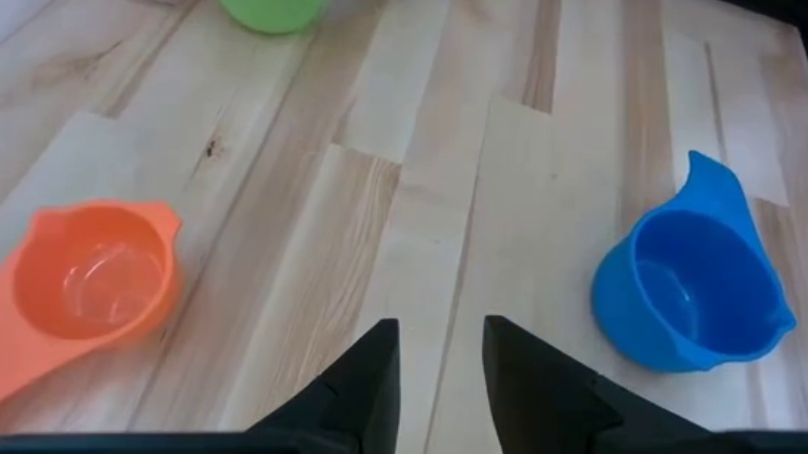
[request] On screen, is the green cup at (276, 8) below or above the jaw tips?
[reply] The green cup at (276, 8) appears above the jaw tips in the frame.
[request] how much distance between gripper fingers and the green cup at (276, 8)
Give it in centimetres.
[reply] Close to 25.6 centimeters.
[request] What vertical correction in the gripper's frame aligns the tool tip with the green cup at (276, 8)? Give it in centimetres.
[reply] In gripper coordinates, the vertical correction needed to align with the green cup at (276, 8) is 9.8 centimeters up.
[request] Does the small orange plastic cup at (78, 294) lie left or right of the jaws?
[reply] I'm going with left.
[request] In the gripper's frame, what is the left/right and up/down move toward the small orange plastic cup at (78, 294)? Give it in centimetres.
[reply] Move the gripper 14.7 centimeters to the left and 2.9 centimeters down.
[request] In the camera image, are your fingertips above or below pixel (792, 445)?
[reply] In the camera image, the fingertips are above pixel (792, 445).
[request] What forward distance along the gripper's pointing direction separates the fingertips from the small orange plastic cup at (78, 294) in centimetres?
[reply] 8.8 centimeters more.
